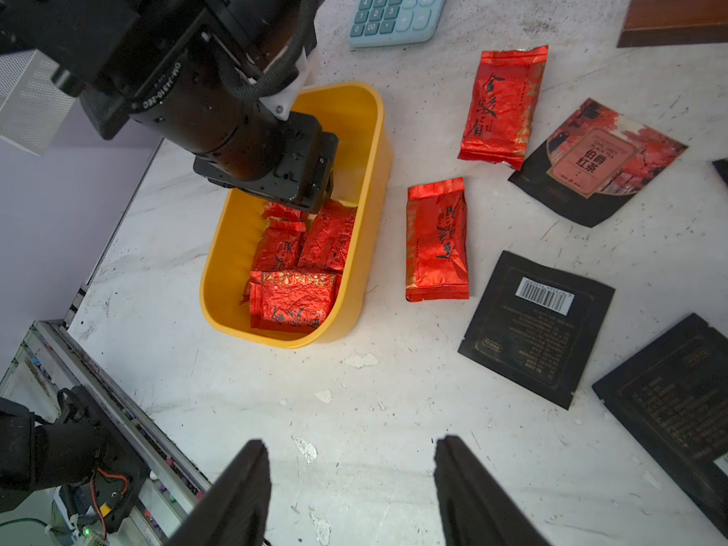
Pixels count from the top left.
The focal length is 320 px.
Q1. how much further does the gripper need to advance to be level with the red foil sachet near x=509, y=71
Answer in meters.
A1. 0.256 m

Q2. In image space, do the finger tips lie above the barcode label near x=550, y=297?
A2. no

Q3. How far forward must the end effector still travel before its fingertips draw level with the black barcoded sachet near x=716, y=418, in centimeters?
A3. 7.0 cm

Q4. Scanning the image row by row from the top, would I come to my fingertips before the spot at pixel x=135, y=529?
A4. yes

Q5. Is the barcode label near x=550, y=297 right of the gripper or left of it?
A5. right

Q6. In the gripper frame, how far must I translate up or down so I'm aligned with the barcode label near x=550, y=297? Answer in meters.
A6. down 0.033 m

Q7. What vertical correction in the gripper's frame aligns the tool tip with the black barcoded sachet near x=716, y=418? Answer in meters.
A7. down 0.066 m

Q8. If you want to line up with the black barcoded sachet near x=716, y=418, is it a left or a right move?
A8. right

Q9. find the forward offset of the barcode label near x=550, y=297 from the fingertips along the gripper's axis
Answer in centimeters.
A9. 14.4 cm

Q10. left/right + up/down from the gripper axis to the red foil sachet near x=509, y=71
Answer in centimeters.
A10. right 13.6 cm, up 11.3 cm

